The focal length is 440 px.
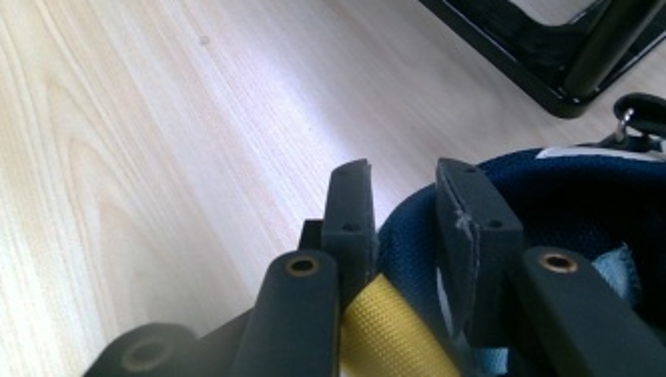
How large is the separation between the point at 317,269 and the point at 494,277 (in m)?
0.030

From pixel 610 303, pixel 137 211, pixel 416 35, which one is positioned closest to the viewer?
pixel 610 303

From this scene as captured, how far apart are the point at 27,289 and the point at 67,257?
1.9cm

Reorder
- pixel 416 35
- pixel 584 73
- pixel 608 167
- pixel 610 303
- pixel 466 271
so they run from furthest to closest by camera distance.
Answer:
pixel 416 35, pixel 584 73, pixel 608 167, pixel 466 271, pixel 610 303

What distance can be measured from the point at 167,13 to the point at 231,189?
118 millimetres

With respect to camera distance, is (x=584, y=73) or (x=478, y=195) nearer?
(x=478, y=195)

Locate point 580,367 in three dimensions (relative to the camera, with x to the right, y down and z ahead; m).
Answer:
(0.029, 0.021, 0.049)

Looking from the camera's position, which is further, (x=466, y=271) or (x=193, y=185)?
(x=193, y=185)

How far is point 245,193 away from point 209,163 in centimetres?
2.4

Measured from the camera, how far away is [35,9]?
258mm

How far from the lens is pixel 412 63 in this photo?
0.729 ft

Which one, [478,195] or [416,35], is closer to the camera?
[478,195]

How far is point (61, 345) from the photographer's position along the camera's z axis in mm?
186

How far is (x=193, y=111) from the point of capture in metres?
0.223

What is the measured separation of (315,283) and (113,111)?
0.653ft

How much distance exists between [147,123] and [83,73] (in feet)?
0.168

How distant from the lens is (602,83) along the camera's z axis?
0.640 feet

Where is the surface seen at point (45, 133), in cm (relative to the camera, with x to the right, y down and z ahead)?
(-14.2, -2.8, 22.5)

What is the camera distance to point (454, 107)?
210mm

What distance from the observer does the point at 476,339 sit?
74 mm

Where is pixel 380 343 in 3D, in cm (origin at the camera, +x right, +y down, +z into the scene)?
(0.8, 2.7, 7.7)

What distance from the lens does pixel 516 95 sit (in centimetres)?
21.0

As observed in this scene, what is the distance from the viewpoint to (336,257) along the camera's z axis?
0.261ft
